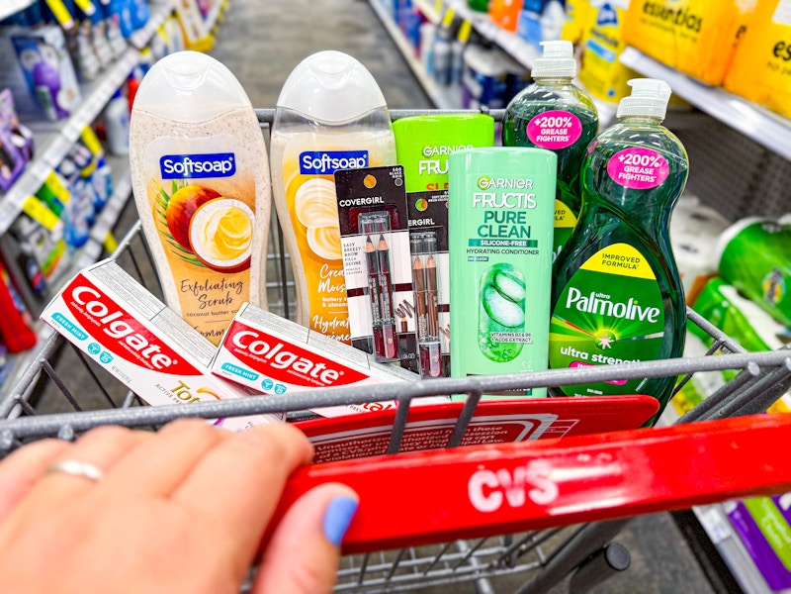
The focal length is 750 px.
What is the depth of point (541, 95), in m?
0.53
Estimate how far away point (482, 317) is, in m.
0.49
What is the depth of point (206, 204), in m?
0.52
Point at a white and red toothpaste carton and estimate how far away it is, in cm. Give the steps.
Pixel: (142, 342)
Edge pixels: (65, 286), (275, 421)
Size in pixels = √((275 - 65)² + (421 - 286)²) = 250 px
Actual size ≈ 15.5 cm
Depth = focal length × actual size / size in pixels = 750 × 15.5 / 250 = 46.5 cm
